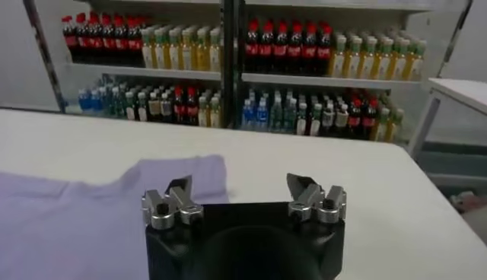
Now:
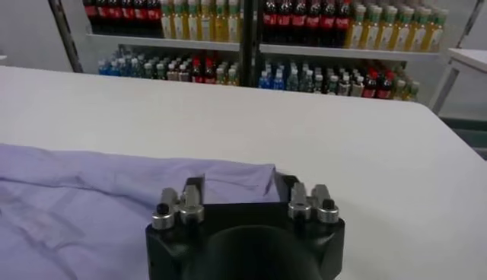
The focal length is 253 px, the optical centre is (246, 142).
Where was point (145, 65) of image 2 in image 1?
[127, 94]
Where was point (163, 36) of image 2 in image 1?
[144, 65]
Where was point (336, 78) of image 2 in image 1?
[320, 106]
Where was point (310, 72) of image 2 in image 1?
[294, 100]
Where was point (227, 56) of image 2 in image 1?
[211, 84]
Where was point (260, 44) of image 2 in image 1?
[242, 73]
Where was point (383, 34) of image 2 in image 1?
[365, 64]
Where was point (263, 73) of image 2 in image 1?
[246, 101]
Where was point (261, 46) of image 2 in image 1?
[243, 75]
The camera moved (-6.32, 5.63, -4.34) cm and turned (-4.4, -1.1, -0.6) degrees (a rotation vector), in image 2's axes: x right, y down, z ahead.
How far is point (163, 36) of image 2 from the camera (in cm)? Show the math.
Match in image 1: (144, 65)
Lens distortion: small
With the camera's turn undone = (144, 65) rotated by (4.4, 1.1, 0.6) degrees = (148, 43)
Parallax in x = 148 - 163 = -15 px
Pixels from centre = 148 - 246 = -98 px
Depth = (focal length · move right - pixels from centre · move ahead) / parallax = (253 · (-6.32) - (-98) · (-4.34)) / (-15) = (-1598.96 - 425.32) / (-15) = -2024.28 / (-15) = 135.0 cm
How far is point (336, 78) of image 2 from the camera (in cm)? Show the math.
Match in image 1: (320, 106)
Lens distortion: small
With the camera's turn undone = (320, 106) rotated by (4.4, 1.1, 0.6) degrees = (327, 86)
Parallax in x = 327 - 336 = -9 px, too small to triangulate
Depth ≈ 135.9 cm
